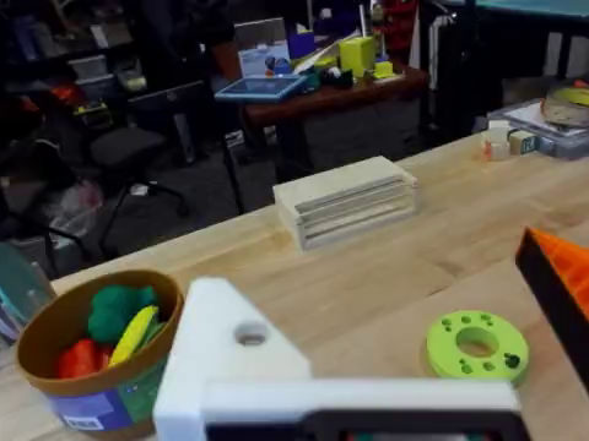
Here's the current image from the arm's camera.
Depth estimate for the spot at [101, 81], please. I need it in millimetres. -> roughly 3557 mm
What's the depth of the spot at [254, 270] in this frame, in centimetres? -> roughly 58.8 cm
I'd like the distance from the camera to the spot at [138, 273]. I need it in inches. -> roughly 17.8 in
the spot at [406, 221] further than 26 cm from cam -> yes
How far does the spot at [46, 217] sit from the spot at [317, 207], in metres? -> roughly 2.580 m
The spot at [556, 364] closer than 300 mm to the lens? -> no
